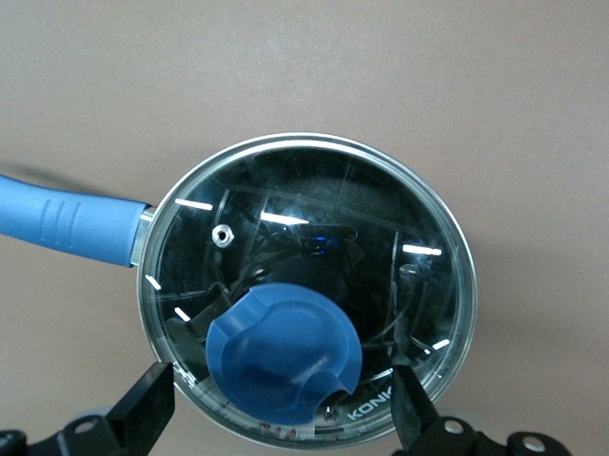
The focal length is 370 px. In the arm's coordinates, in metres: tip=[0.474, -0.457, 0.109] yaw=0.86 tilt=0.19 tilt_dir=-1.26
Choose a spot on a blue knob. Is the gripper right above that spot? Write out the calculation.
Blue knob: at (285, 351)
Spot straight below the gripper: (284, 371)
Error right in the picture ≈ 0.004 m
Error up in the picture ≈ 0.020 m
Picture right, in the arm's axes = (cos(yaw), sin(yaw)) = (cos(0.86), sin(0.86)) = (0.652, 0.758)
Picture up, in the arm's axes = (-sin(yaw), cos(yaw)) = (-0.758, 0.652)
Move = error right × picture right + error up × picture up = 0.004 × (0.652, 0.758) + 0.020 × (-0.758, 0.652) = (-0.013, 0.016) m
Target = tip + move = (0.474, -0.457) + (-0.013, 0.016) = (0.461, -0.441) m
Distance to move = √((-0.013)² + 0.016²) = 0.021 m
Lined up (within 0.02 m)? 0.021 ≥ 0.02, so no
